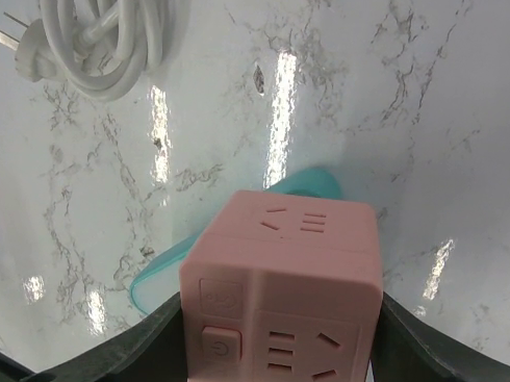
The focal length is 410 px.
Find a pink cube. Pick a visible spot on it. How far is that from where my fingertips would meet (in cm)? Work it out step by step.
Where the fingertips would meet: pixel (281, 301), depth ≈ 14.9 cm
Pink cube: pixel (280, 277), depth ≈ 11.3 cm
Ahead = object depth - fingertip depth = 11.3 - 14.9 = -3.6 cm
Right of the fingertips ≈ 0.0 cm
Down from the fingertips ≈ -1.2 cm
Total distance = sqrt(ahead^2 + right^2 + down^2) = sqrt((-3.6)^2 + 0.0^2 + (-1.2)^2) = 3.8 cm
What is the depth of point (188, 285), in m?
0.120
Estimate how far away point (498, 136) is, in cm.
17.2
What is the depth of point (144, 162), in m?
0.260
